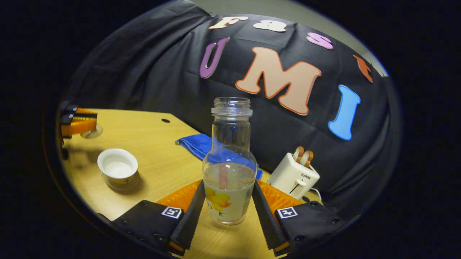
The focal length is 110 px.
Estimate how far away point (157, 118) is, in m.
0.553
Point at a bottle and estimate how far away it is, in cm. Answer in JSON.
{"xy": [229, 166], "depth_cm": 8.9}
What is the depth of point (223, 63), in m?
0.509
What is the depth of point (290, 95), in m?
0.416
